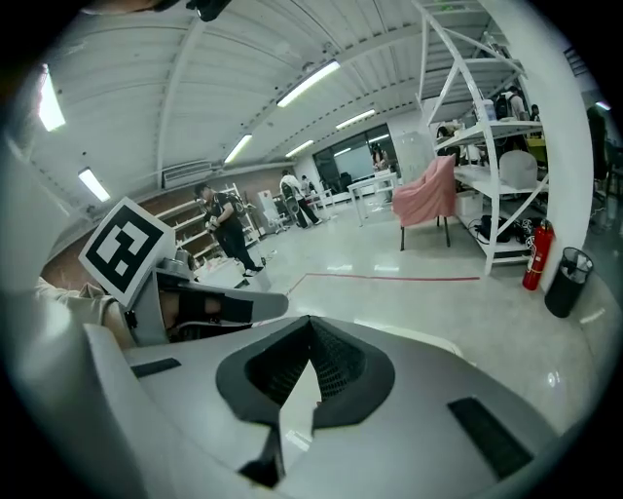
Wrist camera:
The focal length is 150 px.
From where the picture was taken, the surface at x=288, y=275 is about 1.82 m away.
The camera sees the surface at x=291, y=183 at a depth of 3.16 m.
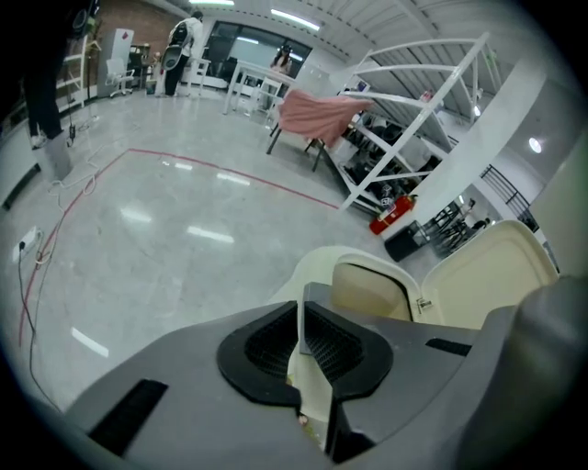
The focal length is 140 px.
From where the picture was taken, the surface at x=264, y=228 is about 0.64 m away.
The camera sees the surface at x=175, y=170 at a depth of 0.58 m.
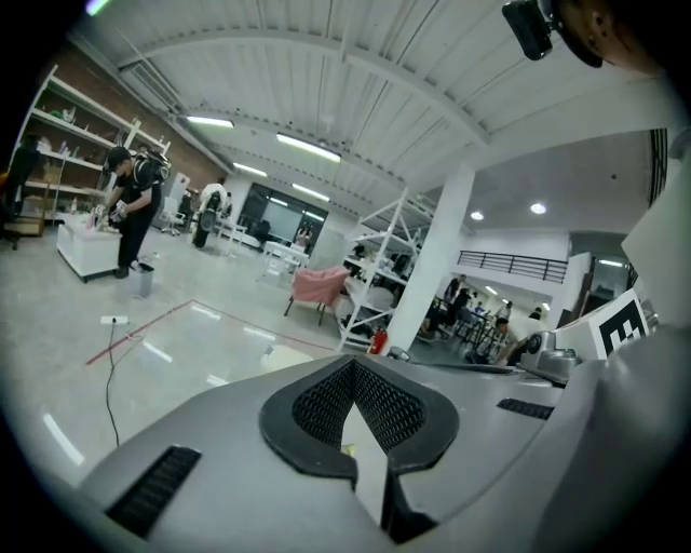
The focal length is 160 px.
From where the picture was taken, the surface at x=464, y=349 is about 2.72 m away.
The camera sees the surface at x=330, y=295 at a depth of 2.15 m.
